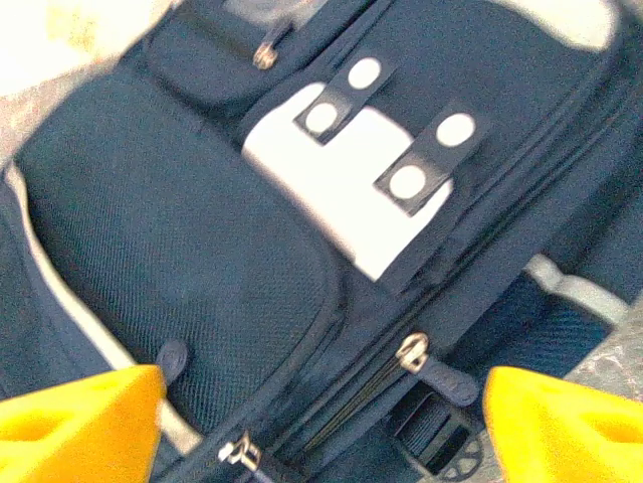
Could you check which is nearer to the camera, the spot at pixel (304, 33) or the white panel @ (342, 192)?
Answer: white panel @ (342, 192)
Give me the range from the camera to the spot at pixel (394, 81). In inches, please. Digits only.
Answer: 8.1
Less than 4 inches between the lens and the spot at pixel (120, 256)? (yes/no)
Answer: no
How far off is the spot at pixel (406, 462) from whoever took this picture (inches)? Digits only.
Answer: 7.4
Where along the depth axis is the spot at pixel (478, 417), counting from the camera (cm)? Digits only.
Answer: 17.8
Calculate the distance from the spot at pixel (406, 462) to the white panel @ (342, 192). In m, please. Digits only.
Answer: 0.133
